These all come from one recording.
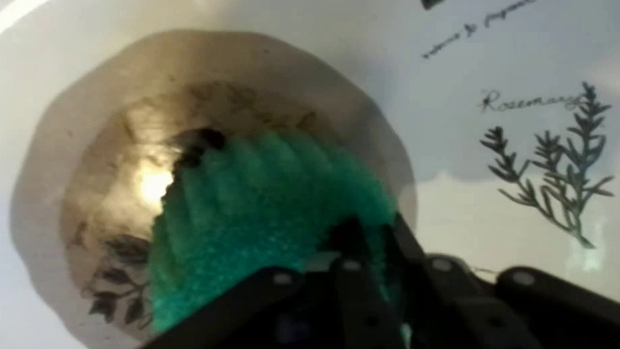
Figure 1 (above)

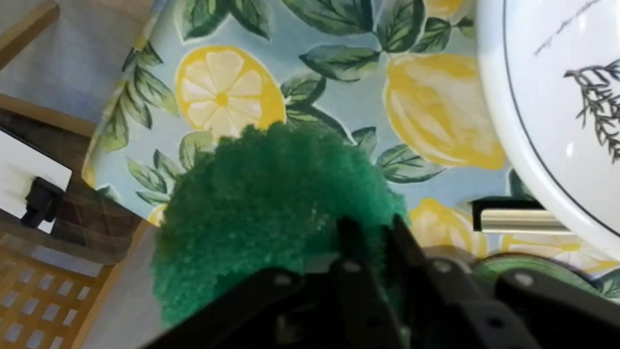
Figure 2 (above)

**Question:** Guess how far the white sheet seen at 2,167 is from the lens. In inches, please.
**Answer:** 38.2

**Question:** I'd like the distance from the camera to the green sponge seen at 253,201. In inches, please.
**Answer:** 6.0

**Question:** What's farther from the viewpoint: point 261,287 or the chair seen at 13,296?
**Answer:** chair seen at 13,296

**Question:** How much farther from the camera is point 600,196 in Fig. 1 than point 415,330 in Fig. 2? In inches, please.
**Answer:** 1.5

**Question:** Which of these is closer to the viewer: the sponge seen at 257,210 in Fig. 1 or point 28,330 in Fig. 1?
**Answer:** sponge seen at 257,210 in Fig. 1

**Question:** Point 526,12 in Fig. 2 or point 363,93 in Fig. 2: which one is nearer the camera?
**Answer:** point 526,12 in Fig. 2

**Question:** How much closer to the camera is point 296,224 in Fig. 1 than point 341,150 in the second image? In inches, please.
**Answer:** 0.9

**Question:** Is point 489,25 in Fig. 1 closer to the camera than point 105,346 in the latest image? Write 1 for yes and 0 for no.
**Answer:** 1

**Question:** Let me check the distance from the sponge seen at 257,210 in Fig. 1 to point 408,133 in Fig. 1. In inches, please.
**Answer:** 2.7

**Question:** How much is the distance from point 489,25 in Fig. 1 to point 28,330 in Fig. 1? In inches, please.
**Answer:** 7.9

